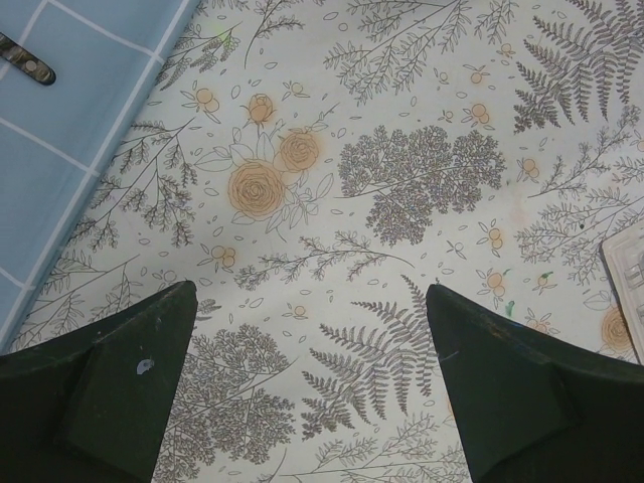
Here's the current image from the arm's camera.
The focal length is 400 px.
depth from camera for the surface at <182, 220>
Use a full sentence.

The camera is separated from the surface at <182, 220> by 0.272 m.

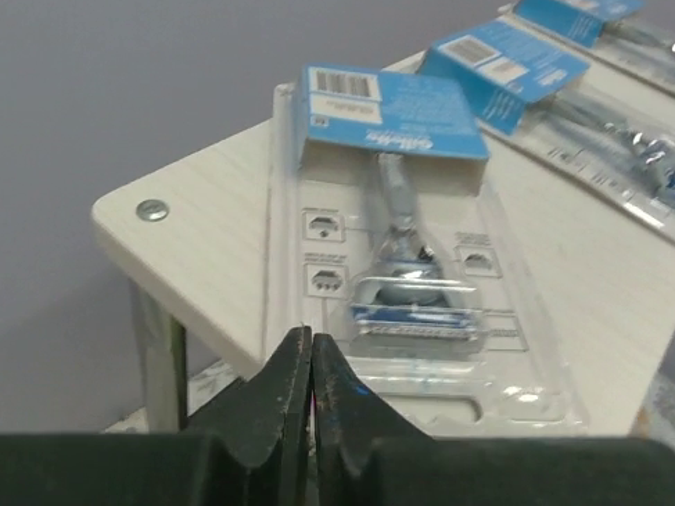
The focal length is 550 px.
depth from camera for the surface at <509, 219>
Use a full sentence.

The camera is separated from the surface at <509, 219> by 0.247 m.

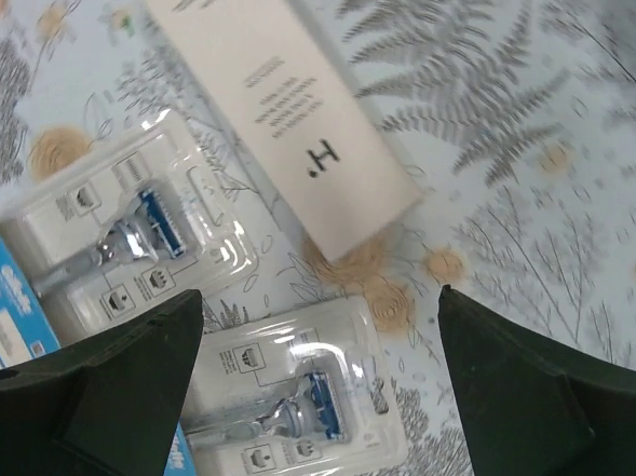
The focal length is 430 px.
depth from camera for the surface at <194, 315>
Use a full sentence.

The camera is separated from the surface at <194, 315> by 0.140 m.

